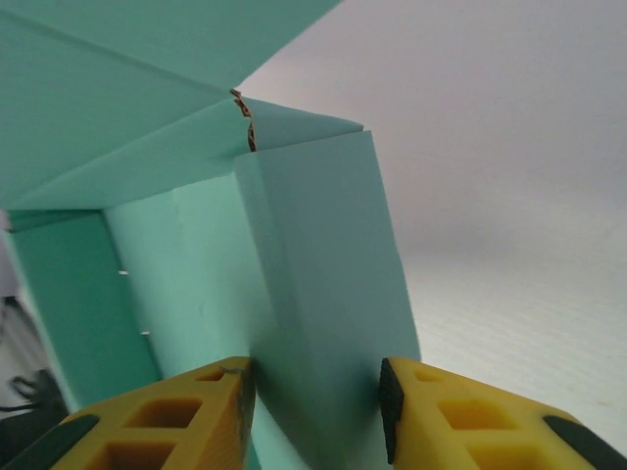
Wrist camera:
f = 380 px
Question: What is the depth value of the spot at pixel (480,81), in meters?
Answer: About 0.208 m from the camera.

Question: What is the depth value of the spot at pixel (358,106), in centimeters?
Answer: It's about 25.5 cm away.

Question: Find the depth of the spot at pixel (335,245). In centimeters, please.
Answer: 8.7 cm or so.

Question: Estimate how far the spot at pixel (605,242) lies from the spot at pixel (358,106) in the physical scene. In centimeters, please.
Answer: It comes to 16.0 cm.

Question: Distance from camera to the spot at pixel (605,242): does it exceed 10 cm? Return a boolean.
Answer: True

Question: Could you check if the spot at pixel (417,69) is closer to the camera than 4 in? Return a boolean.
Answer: False

